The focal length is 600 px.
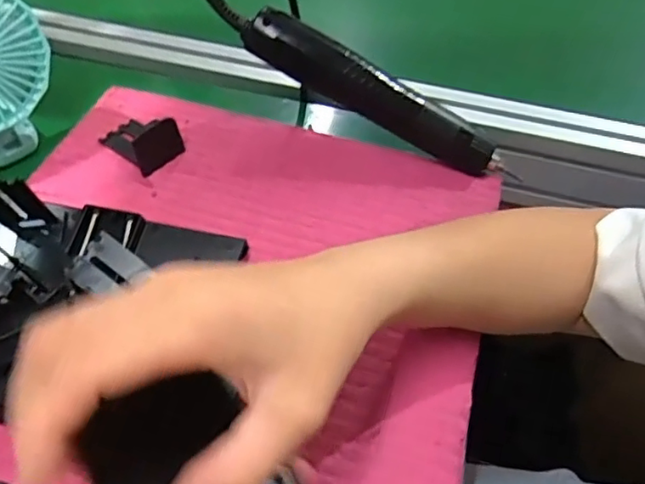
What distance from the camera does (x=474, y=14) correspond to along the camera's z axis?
119.8 centimetres

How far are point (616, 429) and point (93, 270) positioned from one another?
36.94 inches

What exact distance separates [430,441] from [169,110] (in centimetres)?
31.8

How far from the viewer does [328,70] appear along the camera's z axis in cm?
42.0

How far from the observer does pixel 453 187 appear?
0.436m

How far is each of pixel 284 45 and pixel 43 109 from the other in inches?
8.89

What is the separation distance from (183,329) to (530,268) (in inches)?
8.47

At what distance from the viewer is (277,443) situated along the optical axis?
0.666 feet

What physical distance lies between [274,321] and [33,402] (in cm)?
7.9

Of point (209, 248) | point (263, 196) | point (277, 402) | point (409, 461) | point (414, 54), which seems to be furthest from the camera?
point (414, 54)

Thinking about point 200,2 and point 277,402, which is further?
point 200,2

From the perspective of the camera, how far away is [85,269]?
0.344 m

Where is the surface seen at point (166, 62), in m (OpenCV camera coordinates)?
(-0.141, -0.162, 0.530)

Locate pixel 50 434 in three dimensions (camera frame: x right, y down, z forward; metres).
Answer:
(-0.078, 0.055, 0.171)

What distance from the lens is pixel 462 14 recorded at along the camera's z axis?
3.870 ft

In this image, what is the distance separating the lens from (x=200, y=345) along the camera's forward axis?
0.628ft

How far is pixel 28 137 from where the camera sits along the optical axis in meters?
0.431

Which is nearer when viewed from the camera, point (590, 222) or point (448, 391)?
point (448, 391)

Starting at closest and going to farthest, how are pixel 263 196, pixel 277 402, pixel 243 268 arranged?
pixel 277 402 → pixel 243 268 → pixel 263 196

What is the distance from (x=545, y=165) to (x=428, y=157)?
4.85 inches

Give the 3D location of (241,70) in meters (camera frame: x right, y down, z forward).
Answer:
(-0.071, -0.151, 0.519)

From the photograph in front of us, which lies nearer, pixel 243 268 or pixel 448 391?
pixel 243 268

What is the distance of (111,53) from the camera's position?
53.0 cm
